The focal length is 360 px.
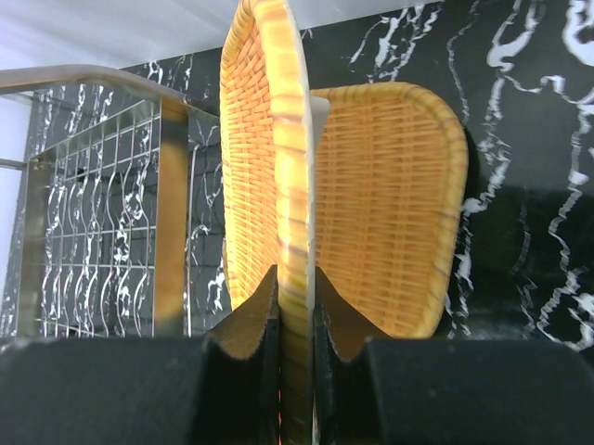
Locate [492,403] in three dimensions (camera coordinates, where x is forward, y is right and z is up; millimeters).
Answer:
(30, 16, -15)

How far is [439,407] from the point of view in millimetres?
30

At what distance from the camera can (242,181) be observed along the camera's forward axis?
24.6 centimetres

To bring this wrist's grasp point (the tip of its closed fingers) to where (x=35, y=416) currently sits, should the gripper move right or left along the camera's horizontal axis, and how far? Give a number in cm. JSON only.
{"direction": "left", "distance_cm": 2.0}

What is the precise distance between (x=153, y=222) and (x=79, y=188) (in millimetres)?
245

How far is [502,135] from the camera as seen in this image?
0.226m

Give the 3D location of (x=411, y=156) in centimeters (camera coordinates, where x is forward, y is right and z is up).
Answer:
(22.2, 6.8, 4.3)

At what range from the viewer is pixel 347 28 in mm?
303

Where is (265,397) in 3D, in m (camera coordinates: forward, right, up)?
(0.069, -0.007, -0.033)

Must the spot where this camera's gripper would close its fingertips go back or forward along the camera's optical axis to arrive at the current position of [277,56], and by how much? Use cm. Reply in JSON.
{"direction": "back", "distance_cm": 5.2}

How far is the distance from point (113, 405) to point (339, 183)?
23.4 centimetres

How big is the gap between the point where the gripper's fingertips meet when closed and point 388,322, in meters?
0.101

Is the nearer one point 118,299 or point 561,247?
point 561,247

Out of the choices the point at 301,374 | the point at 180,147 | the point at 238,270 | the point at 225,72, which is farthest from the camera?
the point at 180,147

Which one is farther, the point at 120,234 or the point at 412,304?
the point at 120,234

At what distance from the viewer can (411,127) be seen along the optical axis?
0.223m

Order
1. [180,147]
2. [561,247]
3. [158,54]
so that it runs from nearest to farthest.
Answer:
[561,247] < [180,147] < [158,54]

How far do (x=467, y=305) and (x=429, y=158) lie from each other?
0.097 m

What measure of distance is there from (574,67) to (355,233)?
6.27 inches

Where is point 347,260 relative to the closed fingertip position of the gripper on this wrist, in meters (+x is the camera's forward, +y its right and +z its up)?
(0.100, 0.034, -0.004)

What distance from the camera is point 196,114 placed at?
0.344m

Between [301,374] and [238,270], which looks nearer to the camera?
[301,374]

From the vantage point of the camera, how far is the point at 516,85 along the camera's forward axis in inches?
8.77

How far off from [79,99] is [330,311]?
2.366 feet

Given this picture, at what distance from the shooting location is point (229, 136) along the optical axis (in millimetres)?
250

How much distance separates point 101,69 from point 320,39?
0.590 ft

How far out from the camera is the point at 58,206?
65.9 centimetres
